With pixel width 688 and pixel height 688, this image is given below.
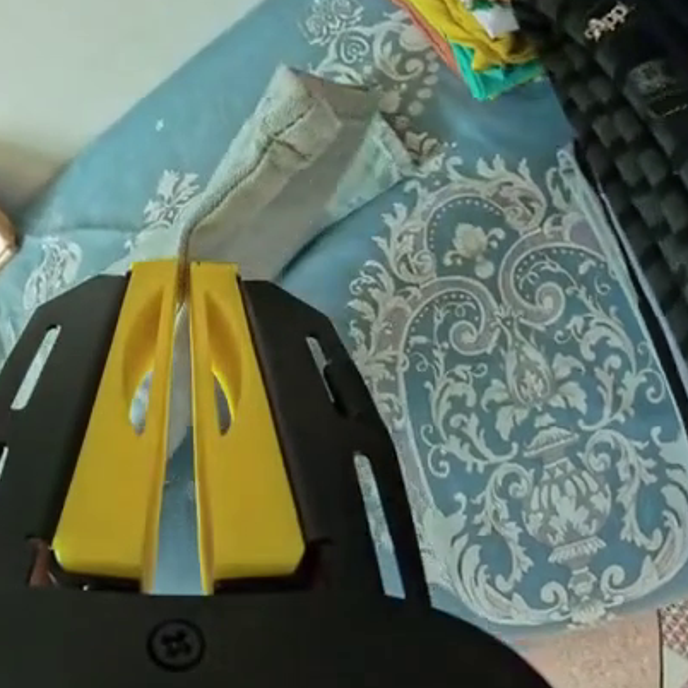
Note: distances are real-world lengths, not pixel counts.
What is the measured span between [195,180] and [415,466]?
0.529m

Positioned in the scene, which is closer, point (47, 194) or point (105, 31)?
point (105, 31)

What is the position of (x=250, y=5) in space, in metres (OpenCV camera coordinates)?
(-0.133, -0.622, 0.742)

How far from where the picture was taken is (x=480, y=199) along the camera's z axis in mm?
460

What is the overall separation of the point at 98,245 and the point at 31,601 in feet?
2.854

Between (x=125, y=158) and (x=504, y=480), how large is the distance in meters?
0.837

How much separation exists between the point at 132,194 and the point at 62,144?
0.361m

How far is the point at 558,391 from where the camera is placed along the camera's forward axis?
38.7 centimetres

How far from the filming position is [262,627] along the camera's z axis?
0.052 m

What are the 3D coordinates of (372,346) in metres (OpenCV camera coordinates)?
(0.028, 0.003, 0.480)

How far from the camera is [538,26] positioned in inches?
10.06

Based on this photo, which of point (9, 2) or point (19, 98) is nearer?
point (9, 2)

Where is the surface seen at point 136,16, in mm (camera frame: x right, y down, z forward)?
(-347, -609, 692)

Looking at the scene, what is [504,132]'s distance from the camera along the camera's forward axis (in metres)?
0.463

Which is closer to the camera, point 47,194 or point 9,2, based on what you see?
point 9,2

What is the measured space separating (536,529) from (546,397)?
0.102 meters

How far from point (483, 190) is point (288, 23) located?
48.1cm

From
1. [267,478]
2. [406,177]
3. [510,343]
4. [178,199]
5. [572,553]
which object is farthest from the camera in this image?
[178,199]

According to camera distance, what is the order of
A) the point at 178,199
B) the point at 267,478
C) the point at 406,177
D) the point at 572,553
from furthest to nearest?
the point at 178,199 > the point at 406,177 > the point at 572,553 > the point at 267,478

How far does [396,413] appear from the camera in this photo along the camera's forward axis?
448 millimetres

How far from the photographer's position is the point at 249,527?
67mm

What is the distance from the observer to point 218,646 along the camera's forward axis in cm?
4.9

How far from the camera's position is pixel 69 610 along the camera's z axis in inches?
1.79
